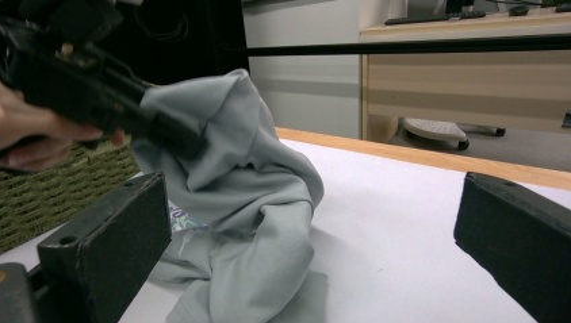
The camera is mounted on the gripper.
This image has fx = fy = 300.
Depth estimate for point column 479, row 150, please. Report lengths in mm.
The depth is 1692 mm.
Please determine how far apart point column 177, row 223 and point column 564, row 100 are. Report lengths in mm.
About 1403 mm apart.
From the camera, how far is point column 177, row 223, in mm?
I'd say 349 mm.
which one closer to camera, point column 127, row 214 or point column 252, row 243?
Point column 127, row 214, it seems.
